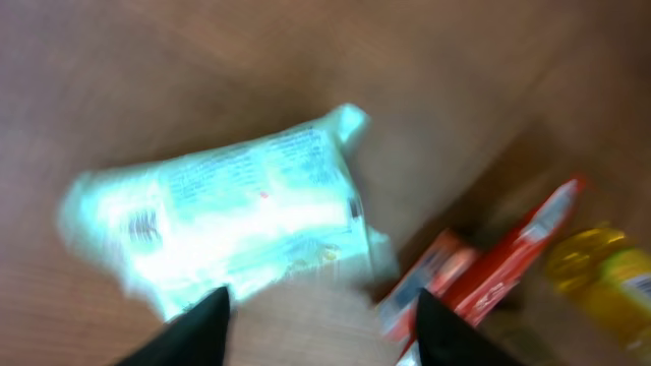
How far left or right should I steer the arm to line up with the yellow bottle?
Right: 18.4cm.
